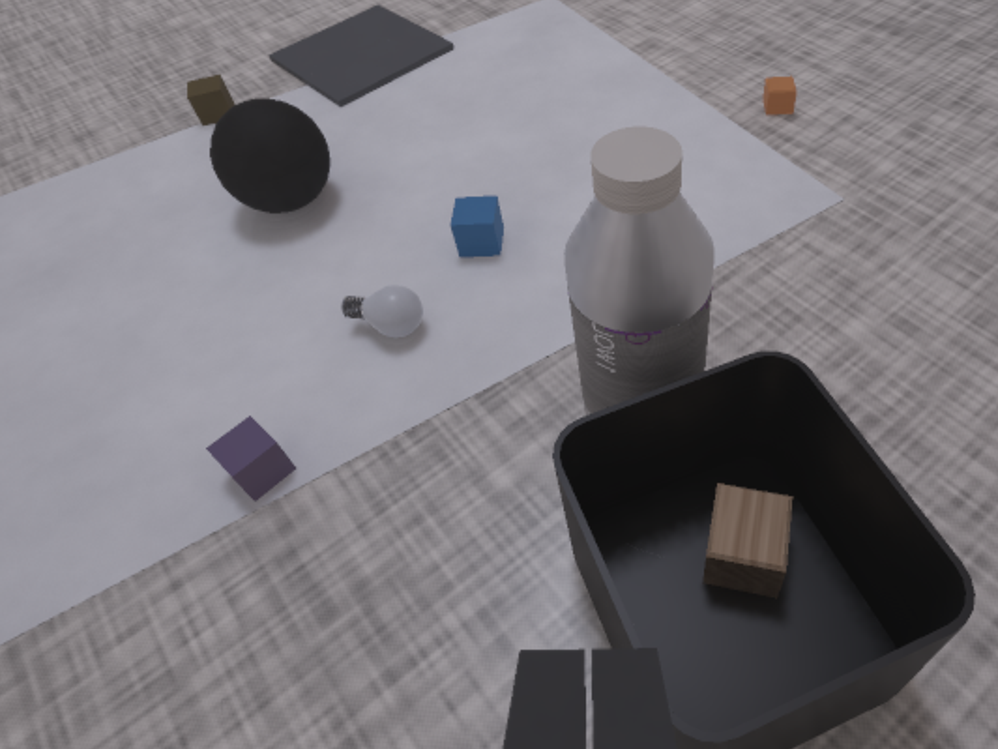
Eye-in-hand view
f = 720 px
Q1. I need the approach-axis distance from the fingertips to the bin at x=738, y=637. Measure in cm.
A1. Roughly 14.0 centimetres.

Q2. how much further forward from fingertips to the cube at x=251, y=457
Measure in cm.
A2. 19.1 centimetres more.

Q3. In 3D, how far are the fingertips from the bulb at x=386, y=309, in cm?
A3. That's about 27.1 centimetres.

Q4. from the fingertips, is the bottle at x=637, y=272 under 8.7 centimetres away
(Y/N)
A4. N

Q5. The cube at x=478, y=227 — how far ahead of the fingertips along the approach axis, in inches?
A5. Still 11.4 inches.

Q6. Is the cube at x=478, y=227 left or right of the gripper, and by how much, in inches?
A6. Roughly 2.3 inches to the left for the cube at x=478, y=227.

